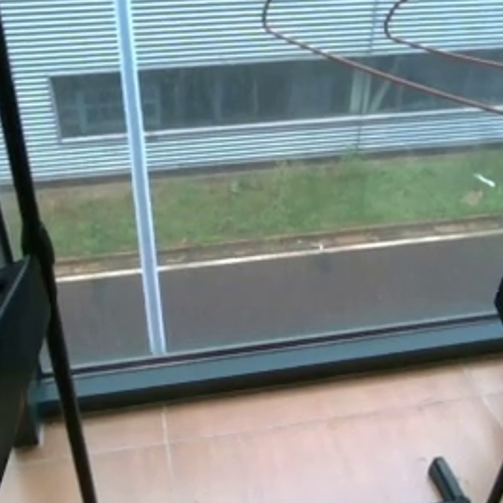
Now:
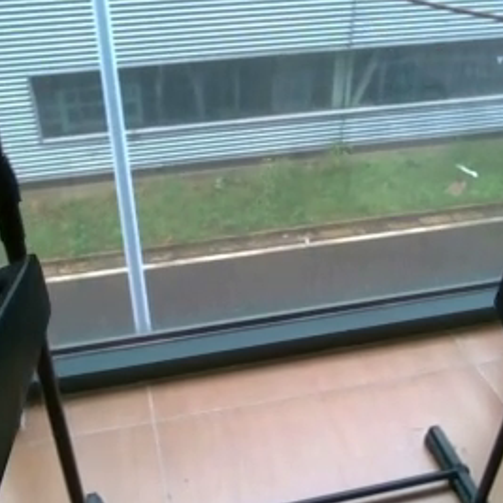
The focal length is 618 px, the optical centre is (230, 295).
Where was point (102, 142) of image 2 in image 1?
[120, 142]
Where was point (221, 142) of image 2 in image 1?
[237, 145]
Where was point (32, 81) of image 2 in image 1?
[53, 82]
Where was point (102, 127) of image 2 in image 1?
[121, 127]
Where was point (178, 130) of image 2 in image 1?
[195, 133]
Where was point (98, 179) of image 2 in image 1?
[115, 180]
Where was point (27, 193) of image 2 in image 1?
[44, 191]
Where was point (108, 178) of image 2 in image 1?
[125, 178]
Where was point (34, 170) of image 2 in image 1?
[52, 169]
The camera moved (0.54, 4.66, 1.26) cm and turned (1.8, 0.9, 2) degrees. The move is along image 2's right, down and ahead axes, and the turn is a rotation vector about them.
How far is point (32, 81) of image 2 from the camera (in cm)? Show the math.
In image 1: (53, 82)
Lens distortion: small
Corrected for the turn = (53, 82) rotated by (-1.8, -0.9, -2) degrees = (37, 109)
Parallax in y = 109 − 81 = 28 px
Pixels from centre = 109 − 295 = -186 px
Depth = (focal length × move down − pixels from centre × move ahead) / parallax = (618 × 4.66 − (-186) × 1.26) / 28 = (2879.88 − (-234.36)) / 28 = 3114.24 / 28 = 111.2 cm
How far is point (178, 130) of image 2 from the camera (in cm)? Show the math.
In image 1: (195, 133)
Lens distortion: small
Corrected for the turn = (195, 133) rotated by (-1.8, -0.9, -2) degrees = (180, 155)
Parallax in y = 155 − 130 = 25 px
Pixels from centre = 155 − 295 = -140 px
Depth = (focal length × move down − pixels from centre × move ahead) / parallax = (618 × 4.66 − (-140) × 1.26) / 25 = (2879.88 − (-176.4)) / 25 = 3056.28 / 25 = 122.3 cm
